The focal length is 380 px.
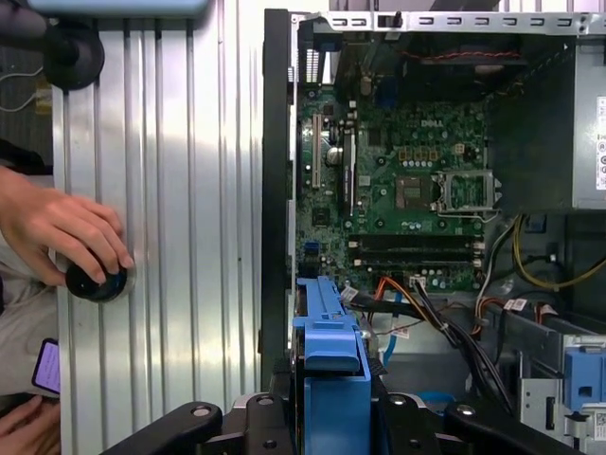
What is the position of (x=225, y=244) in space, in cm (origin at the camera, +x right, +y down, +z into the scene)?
(-9.4, 1.6, 47.5)

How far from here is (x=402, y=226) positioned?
0.45 meters

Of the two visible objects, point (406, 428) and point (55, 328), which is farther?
point (55, 328)

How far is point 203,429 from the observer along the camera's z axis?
100 mm

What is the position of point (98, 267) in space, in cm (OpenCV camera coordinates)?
(-22.1, 3.9, 40.9)

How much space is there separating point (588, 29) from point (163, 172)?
448 millimetres

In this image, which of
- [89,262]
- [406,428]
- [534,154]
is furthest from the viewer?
[89,262]

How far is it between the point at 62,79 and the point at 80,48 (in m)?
0.04

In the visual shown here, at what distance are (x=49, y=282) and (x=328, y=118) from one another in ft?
1.25

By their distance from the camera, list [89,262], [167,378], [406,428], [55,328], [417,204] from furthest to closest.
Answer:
[55,328]
[167,378]
[417,204]
[89,262]
[406,428]

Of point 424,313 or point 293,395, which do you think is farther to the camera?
point 424,313

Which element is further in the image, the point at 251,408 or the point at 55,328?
the point at 55,328

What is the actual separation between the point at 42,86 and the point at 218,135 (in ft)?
4.00

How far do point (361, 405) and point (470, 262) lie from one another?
0.37 meters

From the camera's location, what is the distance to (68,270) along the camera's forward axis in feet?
1.38

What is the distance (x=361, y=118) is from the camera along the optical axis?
0.45m

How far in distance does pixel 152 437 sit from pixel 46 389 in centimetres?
69.3

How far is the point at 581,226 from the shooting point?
0.43m

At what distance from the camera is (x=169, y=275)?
475mm

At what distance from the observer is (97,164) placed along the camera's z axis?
475 mm

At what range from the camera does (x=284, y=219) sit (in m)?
0.30

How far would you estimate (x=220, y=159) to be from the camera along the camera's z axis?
1.553ft

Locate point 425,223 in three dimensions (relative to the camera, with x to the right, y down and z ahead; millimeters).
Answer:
(150, -10, 451)
